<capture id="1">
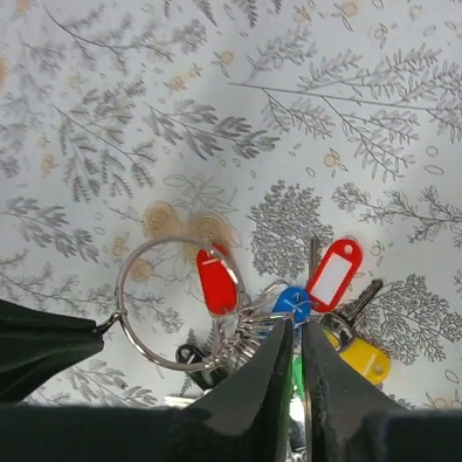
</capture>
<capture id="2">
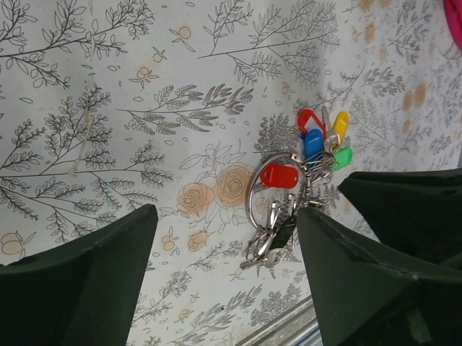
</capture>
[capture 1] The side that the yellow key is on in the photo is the right.
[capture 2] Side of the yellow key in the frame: right.
